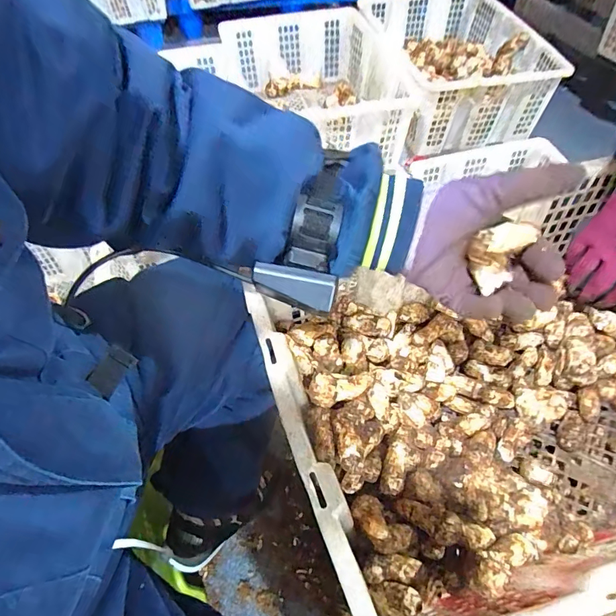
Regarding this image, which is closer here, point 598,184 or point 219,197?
point 219,197

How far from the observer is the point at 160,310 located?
0.458 meters

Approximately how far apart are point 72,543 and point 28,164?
191 mm

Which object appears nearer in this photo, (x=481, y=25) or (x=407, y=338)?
(x=407, y=338)

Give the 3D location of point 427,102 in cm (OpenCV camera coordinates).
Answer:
(25.0, -41.0, 95.3)

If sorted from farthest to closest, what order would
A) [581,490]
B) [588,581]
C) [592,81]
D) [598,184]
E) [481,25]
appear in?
1. [592,81]
2. [481,25]
3. [598,184]
4. [581,490]
5. [588,581]

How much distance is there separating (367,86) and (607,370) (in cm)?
95.1

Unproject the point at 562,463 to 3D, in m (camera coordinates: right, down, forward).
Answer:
(0.277, 0.172, 0.425)

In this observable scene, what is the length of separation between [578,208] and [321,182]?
35.5 cm

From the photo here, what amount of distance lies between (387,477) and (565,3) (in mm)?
1652

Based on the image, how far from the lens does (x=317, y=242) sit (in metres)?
0.332

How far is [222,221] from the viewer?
1.033ft

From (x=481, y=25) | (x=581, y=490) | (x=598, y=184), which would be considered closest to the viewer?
(x=581, y=490)

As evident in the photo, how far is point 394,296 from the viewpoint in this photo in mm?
497

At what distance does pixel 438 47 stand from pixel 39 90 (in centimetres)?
118.7

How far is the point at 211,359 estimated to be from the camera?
0.463 metres

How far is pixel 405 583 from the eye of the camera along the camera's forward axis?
30.9cm

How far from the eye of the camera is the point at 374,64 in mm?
1140

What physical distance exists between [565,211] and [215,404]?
465mm

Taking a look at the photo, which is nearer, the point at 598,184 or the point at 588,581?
the point at 588,581

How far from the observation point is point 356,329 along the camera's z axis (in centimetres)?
45.8

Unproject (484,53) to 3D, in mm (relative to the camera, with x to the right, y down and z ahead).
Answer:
(430, -595, 1132)

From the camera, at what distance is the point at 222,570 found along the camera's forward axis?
644mm
